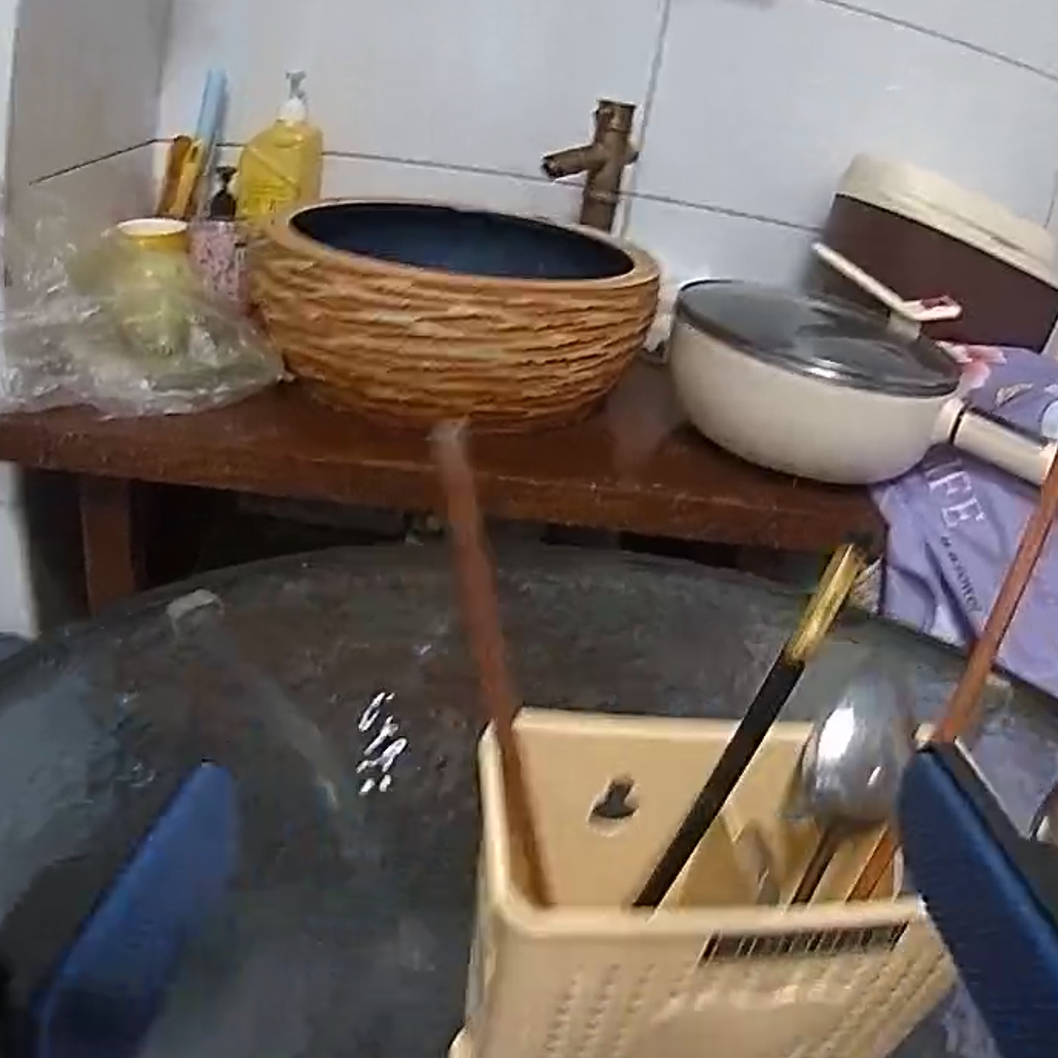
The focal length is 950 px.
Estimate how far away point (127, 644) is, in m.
0.477
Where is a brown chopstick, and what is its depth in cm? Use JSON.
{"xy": [498, 673], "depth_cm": 23.3}
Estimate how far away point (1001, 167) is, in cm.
114.2
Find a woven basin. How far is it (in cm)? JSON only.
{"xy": [413, 311], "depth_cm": 72.3}
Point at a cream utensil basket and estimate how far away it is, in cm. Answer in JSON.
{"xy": [627, 1041], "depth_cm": 21.7}
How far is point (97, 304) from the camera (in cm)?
73.1
